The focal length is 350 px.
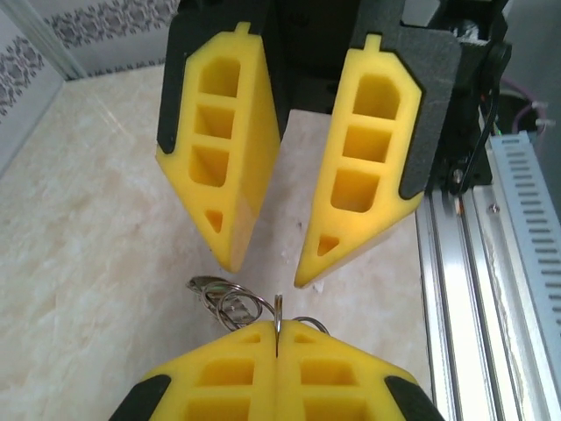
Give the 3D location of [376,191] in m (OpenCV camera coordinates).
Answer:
(0.025, -0.005, 0.084)

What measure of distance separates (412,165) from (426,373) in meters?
0.277

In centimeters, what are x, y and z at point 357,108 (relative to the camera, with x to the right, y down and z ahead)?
(2.2, -2.7, 9.0)

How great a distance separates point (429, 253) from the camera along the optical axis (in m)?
0.350

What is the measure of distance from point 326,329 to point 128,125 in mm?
496

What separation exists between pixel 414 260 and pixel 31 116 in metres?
0.802

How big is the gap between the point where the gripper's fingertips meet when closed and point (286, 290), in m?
0.279

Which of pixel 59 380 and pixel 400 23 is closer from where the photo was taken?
pixel 400 23

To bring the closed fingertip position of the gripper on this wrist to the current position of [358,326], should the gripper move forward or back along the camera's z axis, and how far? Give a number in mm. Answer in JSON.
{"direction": "forward", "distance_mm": 236}

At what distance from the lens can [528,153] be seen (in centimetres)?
37.9

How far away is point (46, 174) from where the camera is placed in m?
0.599

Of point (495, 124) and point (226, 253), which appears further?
point (495, 124)

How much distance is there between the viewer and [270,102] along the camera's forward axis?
108mm

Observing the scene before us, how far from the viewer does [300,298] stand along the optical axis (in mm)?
359

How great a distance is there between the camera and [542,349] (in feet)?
0.923

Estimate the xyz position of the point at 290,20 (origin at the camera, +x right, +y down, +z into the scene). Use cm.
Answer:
(0.5, -5.9, 10.5)

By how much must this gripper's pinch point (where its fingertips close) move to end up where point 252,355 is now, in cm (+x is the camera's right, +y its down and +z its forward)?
(-0.5, -0.4, -2.1)

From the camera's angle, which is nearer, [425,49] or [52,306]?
[425,49]

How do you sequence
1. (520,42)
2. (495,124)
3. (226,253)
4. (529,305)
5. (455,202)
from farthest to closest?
1. (520,42)
2. (495,124)
3. (455,202)
4. (529,305)
5. (226,253)

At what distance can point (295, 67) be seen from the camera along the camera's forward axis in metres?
0.125

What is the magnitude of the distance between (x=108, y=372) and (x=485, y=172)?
0.465m

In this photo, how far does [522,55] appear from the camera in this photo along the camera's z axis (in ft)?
1.497

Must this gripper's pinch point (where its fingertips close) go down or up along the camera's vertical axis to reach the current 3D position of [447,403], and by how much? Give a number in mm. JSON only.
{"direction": "down", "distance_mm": 121}

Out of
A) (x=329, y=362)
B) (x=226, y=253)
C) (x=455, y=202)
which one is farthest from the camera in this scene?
(x=455, y=202)

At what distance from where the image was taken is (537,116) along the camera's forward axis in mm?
398

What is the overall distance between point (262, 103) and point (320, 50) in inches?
1.30

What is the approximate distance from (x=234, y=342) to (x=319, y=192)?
1.60 inches
